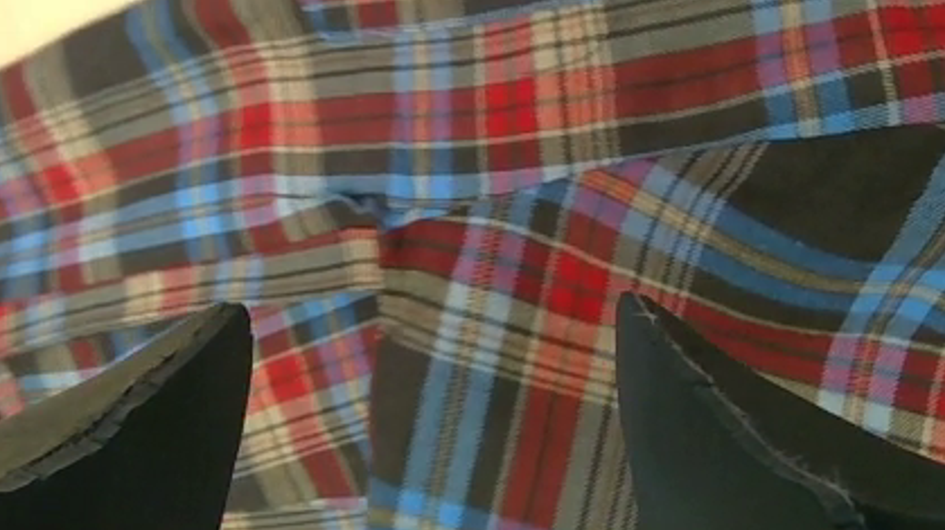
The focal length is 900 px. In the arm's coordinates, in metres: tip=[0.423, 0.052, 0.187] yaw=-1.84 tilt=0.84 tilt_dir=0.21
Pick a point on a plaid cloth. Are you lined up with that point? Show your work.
Plaid cloth: at (797, 50)
Spot straight below the gripper: (645, 211)
Gap right in the image ≈ 0.039 m
Gap up in the image ≈ 0.045 m
Image right, in the arm's axes = (cos(yaw), sin(yaw)) = (cos(-1.84), sin(-1.84)) = (-0.266, -0.964)
Image up, in the arm's axes = (-sin(yaw), cos(yaw)) = (0.964, -0.266)
Move = gap right × image right + gap up × image up = 0.039 × (-0.266, -0.964) + 0.045 × (0.964, -0.266) = (0.033, -0.050) m
Target = tip + move = (0.423, 0.052) + (0.033, -0.050) = (0.456, 0.002) m
Distance to move = √(0.033² + (-0.050)²) = 0.060 m
Lined up (within 0.02 m)? 0.060 ≥ 0.02, so no
